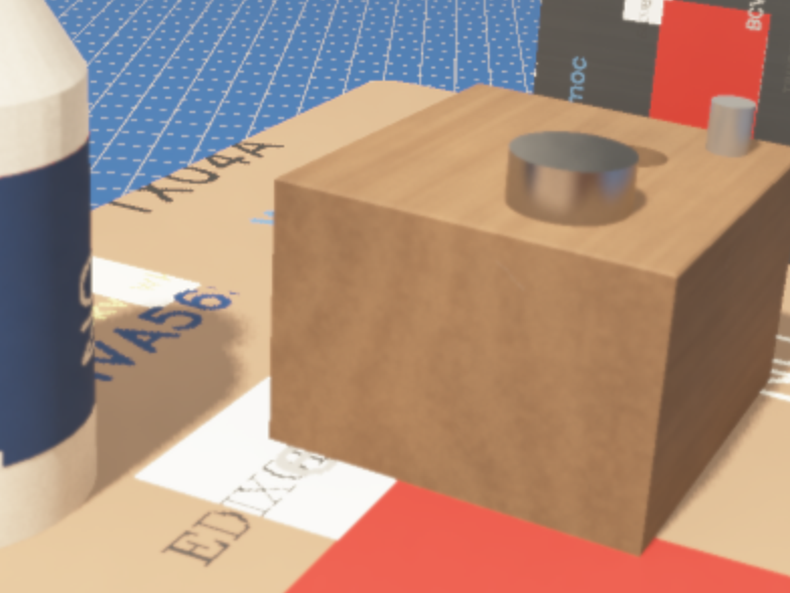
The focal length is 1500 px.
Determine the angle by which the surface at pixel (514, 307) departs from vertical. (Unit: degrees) 0
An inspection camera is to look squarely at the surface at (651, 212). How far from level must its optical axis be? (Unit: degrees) 90
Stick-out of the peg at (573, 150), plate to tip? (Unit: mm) 10
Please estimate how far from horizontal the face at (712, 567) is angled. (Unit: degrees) 0
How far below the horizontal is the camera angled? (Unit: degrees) 24
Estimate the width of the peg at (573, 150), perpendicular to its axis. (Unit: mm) 24
